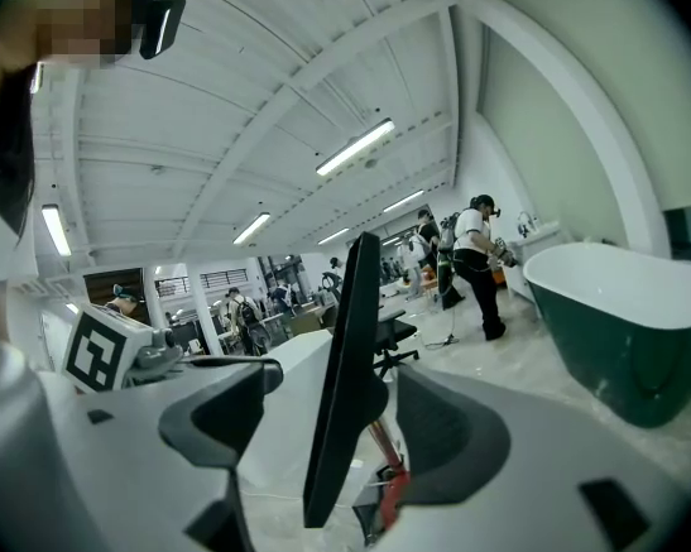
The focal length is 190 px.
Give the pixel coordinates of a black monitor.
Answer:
(349, 374)

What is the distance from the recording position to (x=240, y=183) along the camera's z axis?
2.41 metres

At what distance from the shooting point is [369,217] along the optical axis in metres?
4.55

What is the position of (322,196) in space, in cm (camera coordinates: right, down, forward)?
(-45.8, -165.0, 372.6)

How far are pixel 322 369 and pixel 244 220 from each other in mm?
3301

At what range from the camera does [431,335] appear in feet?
7.38

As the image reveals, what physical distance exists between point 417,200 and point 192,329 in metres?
5.92

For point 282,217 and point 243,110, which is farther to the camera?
point 282,217

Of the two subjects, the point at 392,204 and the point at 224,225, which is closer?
the point at 224,225

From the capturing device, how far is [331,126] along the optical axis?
203.7 cm

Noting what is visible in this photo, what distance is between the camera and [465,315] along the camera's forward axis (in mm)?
2399

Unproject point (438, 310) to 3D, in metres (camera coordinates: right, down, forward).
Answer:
(1.597, 0.585, 3.084)

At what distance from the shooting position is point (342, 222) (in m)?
4.67

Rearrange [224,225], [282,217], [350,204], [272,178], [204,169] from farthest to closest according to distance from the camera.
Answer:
[350,204]
[282,217]
[224,225]
[272,178]
[204,169]

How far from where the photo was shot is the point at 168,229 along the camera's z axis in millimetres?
2513

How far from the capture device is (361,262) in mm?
151

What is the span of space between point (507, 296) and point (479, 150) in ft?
7.29

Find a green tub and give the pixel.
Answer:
(639, 324)

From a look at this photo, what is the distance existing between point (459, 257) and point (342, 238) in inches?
133.17
